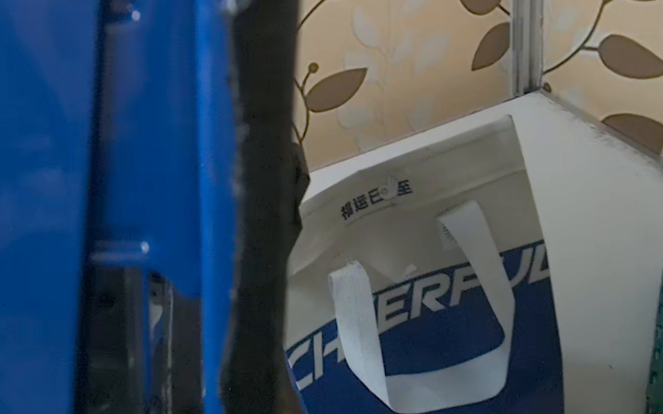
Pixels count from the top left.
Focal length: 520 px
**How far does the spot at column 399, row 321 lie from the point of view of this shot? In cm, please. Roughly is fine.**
The camera is 39 cm from the spot at column 399, row 321.

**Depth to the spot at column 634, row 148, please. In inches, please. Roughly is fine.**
Its depth is about 30 in.

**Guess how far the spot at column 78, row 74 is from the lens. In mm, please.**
62 mm, roughly.

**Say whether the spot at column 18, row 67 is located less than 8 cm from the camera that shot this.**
yes

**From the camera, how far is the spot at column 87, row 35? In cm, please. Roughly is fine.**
It's 6 cm away.

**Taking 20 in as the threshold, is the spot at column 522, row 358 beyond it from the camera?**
no

